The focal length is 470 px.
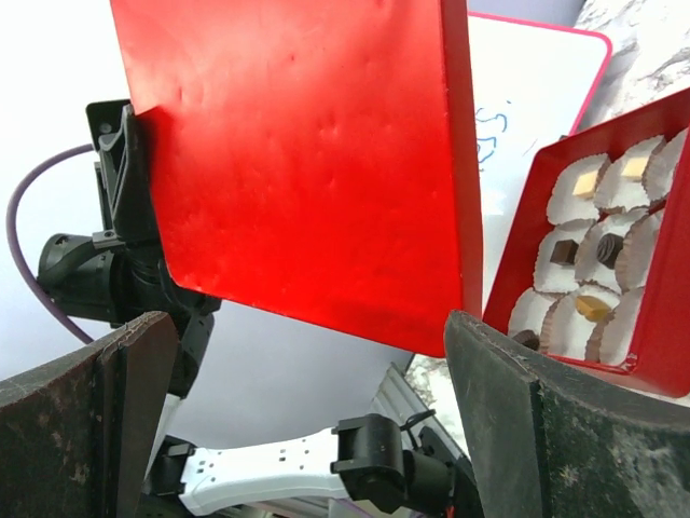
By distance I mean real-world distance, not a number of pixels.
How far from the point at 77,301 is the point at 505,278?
1.438 ft

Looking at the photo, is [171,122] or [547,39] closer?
[171,122]

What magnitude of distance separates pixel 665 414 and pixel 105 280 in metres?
0.378

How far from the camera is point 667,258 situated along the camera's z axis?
1.184ft

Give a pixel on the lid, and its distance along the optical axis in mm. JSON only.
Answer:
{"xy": [297, 151], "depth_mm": 181}

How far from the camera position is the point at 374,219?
16.8cm

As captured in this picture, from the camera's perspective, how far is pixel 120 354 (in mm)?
107

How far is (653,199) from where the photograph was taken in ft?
1.447

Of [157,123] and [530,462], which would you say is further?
[157,123]

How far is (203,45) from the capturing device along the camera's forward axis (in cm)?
19.7

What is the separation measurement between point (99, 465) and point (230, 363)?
0.714 metres

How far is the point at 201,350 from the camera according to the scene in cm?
42.3

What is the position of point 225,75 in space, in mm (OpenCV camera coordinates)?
(-50, -77, 193)

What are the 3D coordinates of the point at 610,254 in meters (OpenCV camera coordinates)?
(0.259, -0.005, 0.465)

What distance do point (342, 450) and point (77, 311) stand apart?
0.308 metres

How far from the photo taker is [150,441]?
0.413 feet

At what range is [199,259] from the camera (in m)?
0.247

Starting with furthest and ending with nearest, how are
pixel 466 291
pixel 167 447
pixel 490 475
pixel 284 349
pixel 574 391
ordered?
pixel 284 349, pixel 167 447, pixel 466 291, pixel 490 475, pixel 574 391
